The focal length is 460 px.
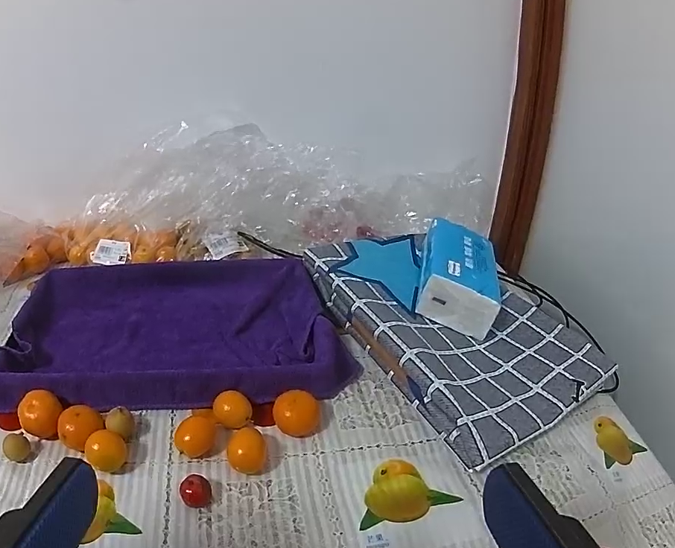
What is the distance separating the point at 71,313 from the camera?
0.480m

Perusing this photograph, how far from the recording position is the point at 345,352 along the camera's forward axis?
1.509ft

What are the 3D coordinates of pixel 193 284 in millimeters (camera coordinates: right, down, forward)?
(-177, 10, 545)

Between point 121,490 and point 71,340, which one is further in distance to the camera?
point 71,340

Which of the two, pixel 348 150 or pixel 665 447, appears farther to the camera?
pixel 348 150

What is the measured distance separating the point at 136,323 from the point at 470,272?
14.83 inches

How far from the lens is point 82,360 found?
0.413m

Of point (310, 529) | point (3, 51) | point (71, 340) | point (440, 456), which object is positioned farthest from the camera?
point (3, 51)

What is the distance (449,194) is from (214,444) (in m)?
0.559

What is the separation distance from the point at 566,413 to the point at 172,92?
64.9 centimetres

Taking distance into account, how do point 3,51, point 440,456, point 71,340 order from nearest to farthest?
point 440,456
point 71,340
point 3,51

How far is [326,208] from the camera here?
67.6cm

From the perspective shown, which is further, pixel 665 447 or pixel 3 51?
pixel 3 51

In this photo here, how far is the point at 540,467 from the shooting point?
35.6 centimetres

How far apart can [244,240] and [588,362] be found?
45.8cm

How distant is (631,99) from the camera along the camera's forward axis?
0.508 m

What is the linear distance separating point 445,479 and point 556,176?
1.811 ft

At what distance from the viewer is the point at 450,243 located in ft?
1.777

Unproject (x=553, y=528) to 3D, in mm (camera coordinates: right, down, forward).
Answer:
(45, 49, 75)

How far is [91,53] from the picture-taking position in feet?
1.796

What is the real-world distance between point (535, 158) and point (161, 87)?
0.605 meters

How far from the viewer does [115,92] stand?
1.917ft

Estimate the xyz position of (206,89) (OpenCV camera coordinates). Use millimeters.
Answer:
(-185, -276, 618)
